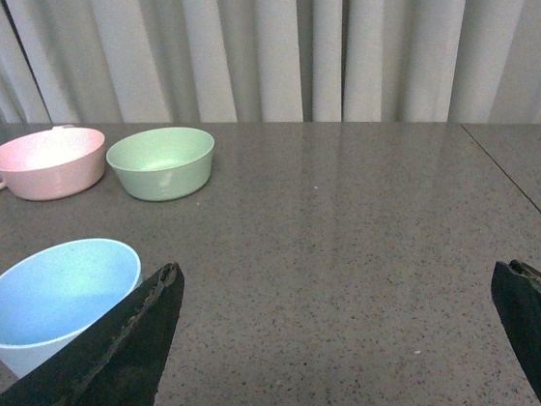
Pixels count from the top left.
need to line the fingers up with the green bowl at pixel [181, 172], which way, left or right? left
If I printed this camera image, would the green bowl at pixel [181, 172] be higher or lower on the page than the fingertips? higher
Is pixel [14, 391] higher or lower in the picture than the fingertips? lower
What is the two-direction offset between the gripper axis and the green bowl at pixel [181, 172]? left by 5.2 in / down by 4.8 in
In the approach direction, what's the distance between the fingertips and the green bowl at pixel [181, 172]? around 11.1 in
